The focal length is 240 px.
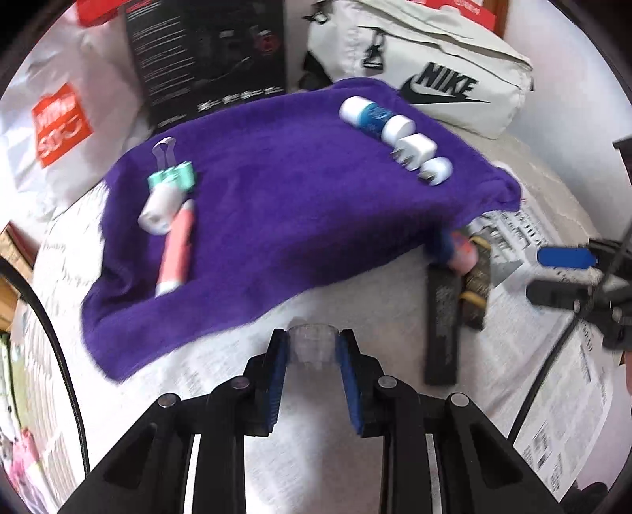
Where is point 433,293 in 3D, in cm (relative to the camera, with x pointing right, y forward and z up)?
(7.4, 13.6, -1.1)

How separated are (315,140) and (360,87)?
12.1cm

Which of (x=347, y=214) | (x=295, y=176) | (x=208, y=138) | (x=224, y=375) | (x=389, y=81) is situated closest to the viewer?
(x=224, y=375)

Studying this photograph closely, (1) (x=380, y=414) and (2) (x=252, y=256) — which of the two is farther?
(2) (x=252, y=256)

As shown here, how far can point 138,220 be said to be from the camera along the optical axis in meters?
0.165

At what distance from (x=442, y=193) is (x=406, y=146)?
0.178 feet

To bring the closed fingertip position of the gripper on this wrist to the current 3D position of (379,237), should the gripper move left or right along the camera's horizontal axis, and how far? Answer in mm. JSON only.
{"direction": "right", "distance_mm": 38}

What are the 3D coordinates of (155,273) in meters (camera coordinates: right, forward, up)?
(-0.112, 0.148, 0.001)

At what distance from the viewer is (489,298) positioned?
0.475 feet

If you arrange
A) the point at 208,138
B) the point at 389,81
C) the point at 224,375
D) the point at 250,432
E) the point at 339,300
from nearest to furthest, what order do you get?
the point at 250,432, the point at 224,375, the point at 339,300, the point at 208,138, the point at 389,81

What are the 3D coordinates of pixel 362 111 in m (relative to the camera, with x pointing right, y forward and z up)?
(0.052, 0.207, 0.168)

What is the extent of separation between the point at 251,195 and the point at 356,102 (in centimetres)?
15.7

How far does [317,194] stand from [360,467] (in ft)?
0.609

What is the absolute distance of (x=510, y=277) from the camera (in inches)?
6.02

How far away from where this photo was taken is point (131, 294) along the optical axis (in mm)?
122

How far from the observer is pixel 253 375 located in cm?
8.4

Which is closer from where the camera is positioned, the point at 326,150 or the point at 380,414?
the point at 380,414

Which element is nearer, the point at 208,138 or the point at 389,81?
the point at 208,138

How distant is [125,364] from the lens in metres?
0.113

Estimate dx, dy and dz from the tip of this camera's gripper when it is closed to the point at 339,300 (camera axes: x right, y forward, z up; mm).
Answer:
(17, 16, 19)

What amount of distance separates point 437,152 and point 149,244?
0.290 metres

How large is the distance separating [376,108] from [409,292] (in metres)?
0.191

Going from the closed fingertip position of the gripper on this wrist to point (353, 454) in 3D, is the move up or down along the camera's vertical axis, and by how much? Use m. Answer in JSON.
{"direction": "down", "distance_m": 0.060}

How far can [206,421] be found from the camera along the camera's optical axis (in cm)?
5.7

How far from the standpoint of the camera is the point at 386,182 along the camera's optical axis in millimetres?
191

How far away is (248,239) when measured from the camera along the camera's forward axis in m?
0.162

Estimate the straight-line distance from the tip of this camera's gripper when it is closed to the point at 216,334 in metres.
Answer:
0.058
